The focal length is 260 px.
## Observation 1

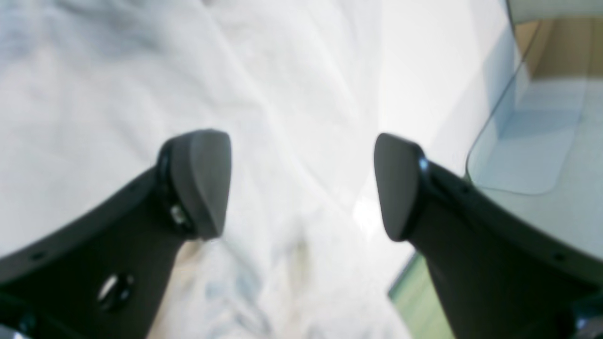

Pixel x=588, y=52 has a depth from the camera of 473 mm.
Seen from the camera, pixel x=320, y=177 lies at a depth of 249 mm.
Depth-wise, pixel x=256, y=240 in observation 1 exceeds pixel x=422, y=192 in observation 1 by 147 mm.
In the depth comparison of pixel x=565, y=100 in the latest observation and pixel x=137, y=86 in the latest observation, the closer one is pixel x=137, y=86 in the latest observation.
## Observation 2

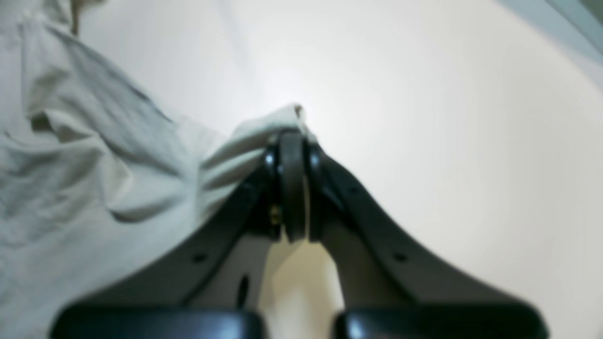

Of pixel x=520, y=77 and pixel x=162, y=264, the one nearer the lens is pixel x=162, y=264.
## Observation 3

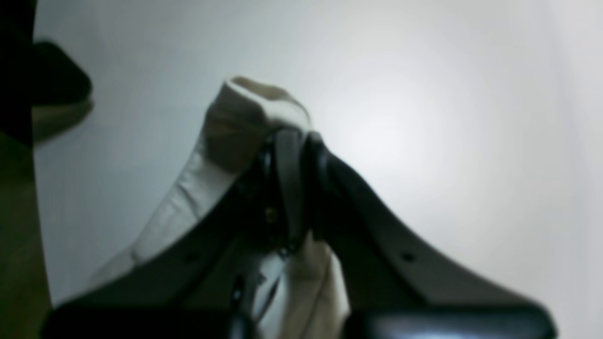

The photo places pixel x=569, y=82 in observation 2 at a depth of 257 mm.
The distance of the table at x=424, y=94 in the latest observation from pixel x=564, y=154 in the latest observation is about 107 mm.
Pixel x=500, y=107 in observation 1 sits 462 mm from the camera.
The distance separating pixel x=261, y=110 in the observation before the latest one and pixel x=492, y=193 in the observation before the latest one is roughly 225 mm.
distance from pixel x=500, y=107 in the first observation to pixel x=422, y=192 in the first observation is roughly 519 mm
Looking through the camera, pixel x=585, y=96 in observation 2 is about 254 mm away.
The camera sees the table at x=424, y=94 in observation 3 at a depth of 189 mm.
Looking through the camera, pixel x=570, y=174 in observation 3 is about 178 mm away.
